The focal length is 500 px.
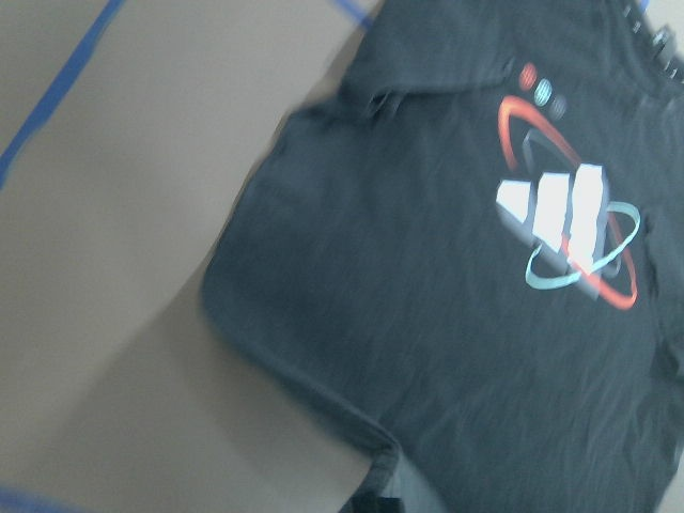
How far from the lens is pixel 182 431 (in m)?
0.343

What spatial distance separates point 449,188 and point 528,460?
0.270 meters

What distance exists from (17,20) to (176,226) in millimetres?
153

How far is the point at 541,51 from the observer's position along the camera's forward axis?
474 millimetres

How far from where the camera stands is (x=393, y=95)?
40.6 centimetres

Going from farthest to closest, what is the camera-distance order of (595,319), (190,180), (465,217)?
(595,319) > (465,217) > (190,180)

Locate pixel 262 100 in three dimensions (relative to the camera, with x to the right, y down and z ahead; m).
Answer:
(-0.058, -0.116, 0.363)

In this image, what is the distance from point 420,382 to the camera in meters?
0.421

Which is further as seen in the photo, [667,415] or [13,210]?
[667,415]

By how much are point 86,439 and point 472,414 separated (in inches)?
12.17

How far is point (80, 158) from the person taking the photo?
0.315 m

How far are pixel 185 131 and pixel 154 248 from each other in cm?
8.3

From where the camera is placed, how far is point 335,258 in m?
0.389

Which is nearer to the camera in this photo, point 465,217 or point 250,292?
point 250,292

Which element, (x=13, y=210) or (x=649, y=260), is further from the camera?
(x=649, y=260)

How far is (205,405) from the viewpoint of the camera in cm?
35.0

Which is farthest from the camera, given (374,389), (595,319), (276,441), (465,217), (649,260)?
(649,260)

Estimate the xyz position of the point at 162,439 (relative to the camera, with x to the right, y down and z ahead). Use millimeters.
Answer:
(-122, 123, 338)

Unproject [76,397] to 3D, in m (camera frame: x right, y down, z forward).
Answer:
(-0.170, 0.088, 0.318)

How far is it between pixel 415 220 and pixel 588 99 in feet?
0.790

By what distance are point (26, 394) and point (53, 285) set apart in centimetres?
6.9

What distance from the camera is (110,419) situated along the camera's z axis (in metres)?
0.325

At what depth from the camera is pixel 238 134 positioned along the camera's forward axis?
14.03 inches
